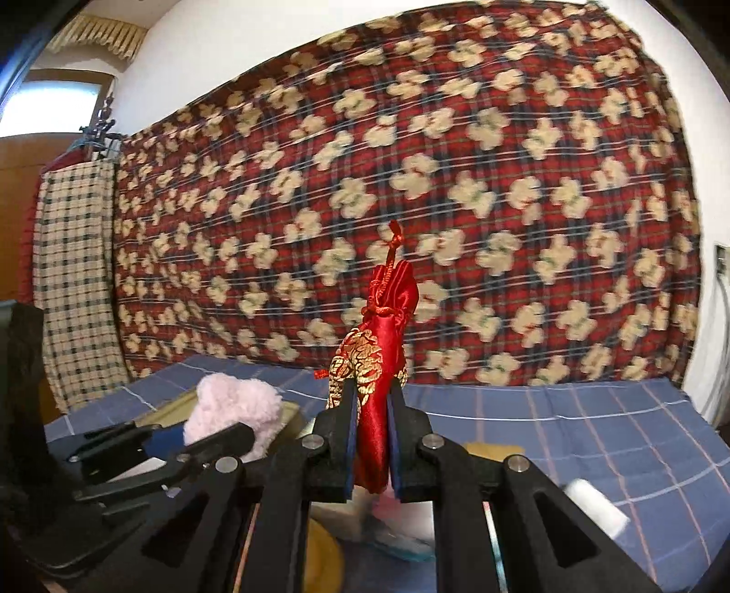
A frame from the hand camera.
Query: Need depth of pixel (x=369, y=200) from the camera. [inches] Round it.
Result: 17 in
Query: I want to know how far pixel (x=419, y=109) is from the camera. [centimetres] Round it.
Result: 38 cm
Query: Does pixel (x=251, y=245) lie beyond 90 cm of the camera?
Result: no
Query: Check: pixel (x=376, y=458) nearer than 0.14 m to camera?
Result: yes
